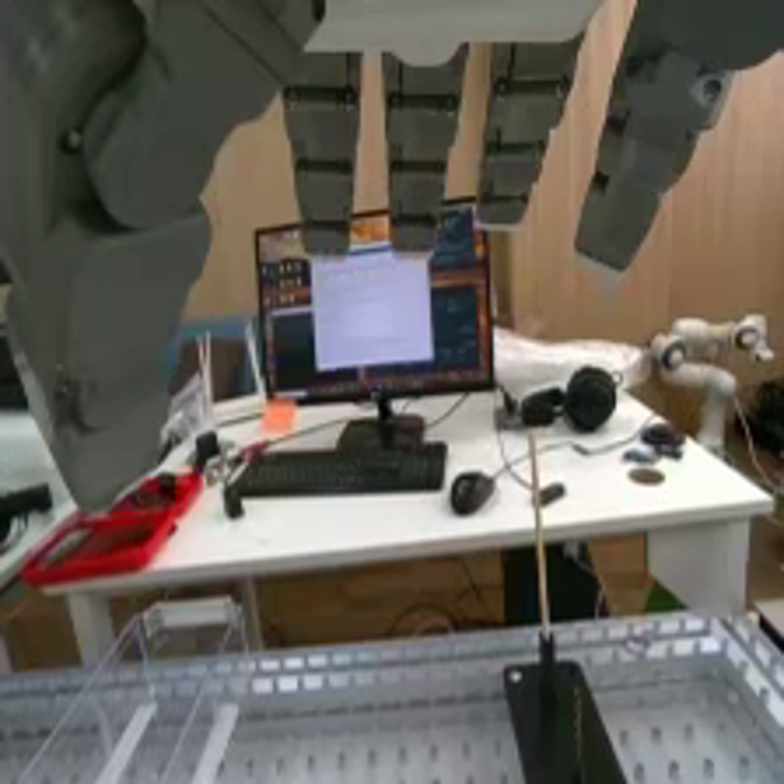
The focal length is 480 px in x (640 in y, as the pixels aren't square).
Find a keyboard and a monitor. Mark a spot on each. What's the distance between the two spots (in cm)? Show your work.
Keyboard: at (344, 470), depth ≈ 96.8 cm
Monitor: at (376, 323), depth ≈ 108.3 cm
Gap across the image ≈ 24.2 cm
Depth gap = 108.3 - 96.8 = 11.5 cm
Straight-line distance = sqrt(gap across the image^2 + depth gap^2) = sqrt(24.2^2 + 11.5^2) = 26.8 cm
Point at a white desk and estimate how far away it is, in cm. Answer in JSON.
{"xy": [334, 540], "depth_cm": 78.3}
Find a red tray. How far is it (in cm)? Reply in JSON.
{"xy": [120, 537], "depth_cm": 83.5}
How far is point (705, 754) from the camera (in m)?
0.348
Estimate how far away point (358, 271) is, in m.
1.082
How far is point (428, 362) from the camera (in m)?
1.070
